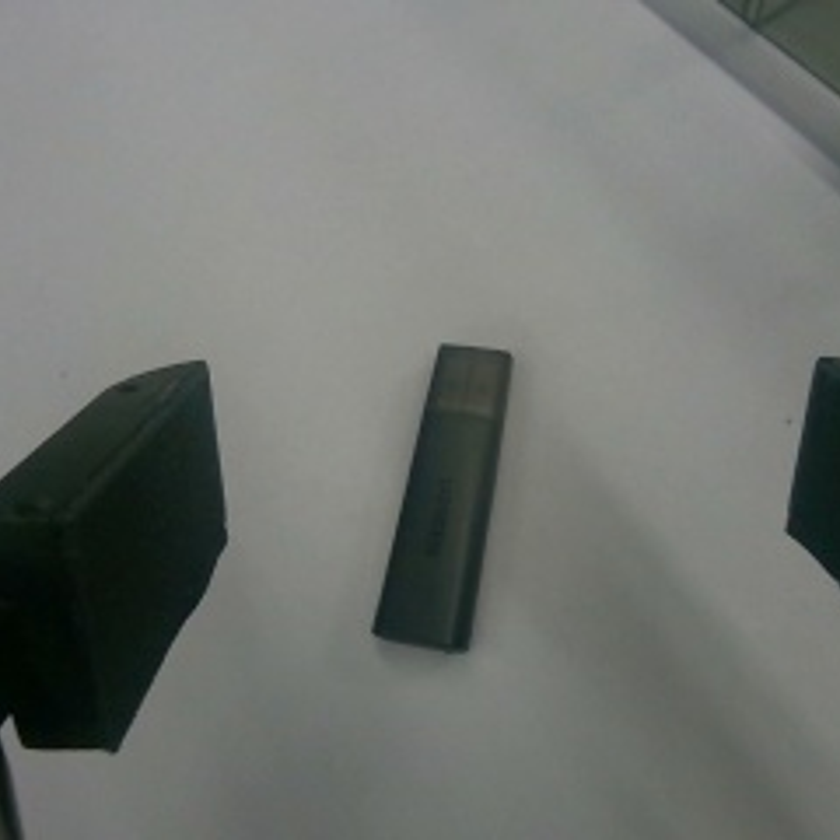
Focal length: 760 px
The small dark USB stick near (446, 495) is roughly 16 millimeters across.
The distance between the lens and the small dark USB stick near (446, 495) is 147 millimeters.
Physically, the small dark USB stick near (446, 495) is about 61 millimeters in length.
